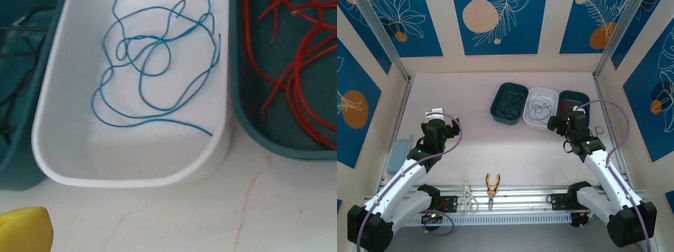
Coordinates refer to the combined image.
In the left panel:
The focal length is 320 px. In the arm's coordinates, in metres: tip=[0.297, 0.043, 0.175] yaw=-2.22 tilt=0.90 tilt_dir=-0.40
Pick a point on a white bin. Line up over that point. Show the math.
White bin: at (129, 164)
Where the gripper would land: (270, 235)
Gap right in the image ≈ -0.123 m
Gap up in the image ≈ 0.061 m
Image right, in the arm's axes = (cos(yaw), sin(yaw)) = (cos(-2.22), sin(-2.22)) = (-0.605, -0.797)
Image up, in the arm's axes = (-sin(yaw), cos(yaw)) = (0.797, -0.605)
Move = gap right · image right + gap up · image up = -0.123 · (-0.605, -0.797) + 0.061 · (0.797, -0.605) = (0.123, 0.061) m
Goal = tip + move = (0.297, 0.043) + (0.123, 0.061) = (0.420, 0.104) m
Length of the move = √(0.123² + 0.061²) = 0.137 m
Lined up before the move (within 0.02 m)? 0.137 ≥ 0.02, so no
